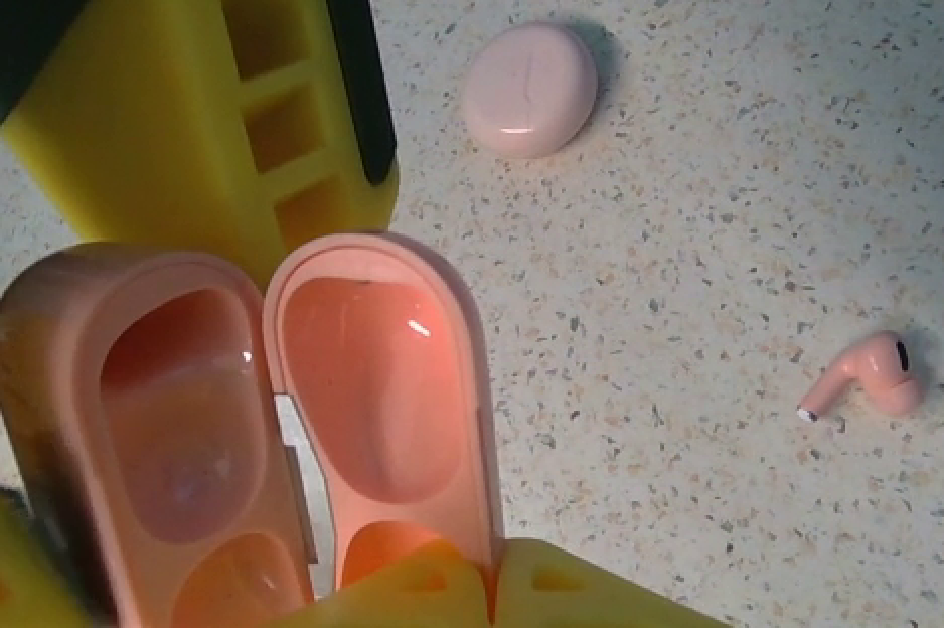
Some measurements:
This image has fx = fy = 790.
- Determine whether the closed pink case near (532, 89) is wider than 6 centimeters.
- Nope
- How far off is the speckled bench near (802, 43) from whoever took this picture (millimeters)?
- About 249 millimeters
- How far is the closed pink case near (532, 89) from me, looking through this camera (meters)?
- About 0.267 meters
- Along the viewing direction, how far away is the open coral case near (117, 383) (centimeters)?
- About 7.4 centimeters
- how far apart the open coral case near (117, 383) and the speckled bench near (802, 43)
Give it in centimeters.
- About 23.8 centimeters
